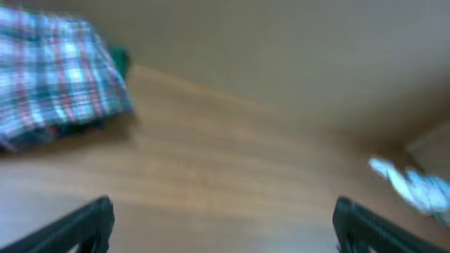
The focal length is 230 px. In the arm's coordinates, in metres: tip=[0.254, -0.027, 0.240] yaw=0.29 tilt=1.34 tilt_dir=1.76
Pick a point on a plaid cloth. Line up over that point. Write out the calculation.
Plaid cloth: at (63, 90)
Where the gripper would land: below the image
Gap right in the image ~ -0.183 m
Gap up in the image ~ 0.231 m
Image right, in the arm's axes = (cos(yaw), sin(yaw)) = (cos(0.29), sin(0.29)) = (0.958, 0.286)
Image up, in the arm's axes = (-sin(yaw), cos(yaw)) = (-0.286, 0.958)
Move = gap right * image right + gap up * image up = -0.183 * (0.958, 0.286) + 0.231 * (-0.286, 0.958) = (-0.241, 0.169) m
New position = tip + move = (0.254, -0.027) + (-0.241, 0.169) = (0.013, 0.142) m
Length of the move = sqrt((-0.241)**2 + 0.169**2) = 0.294 m
Lined up already (within 0.02 m)? 0.294 >= 0.02, so no
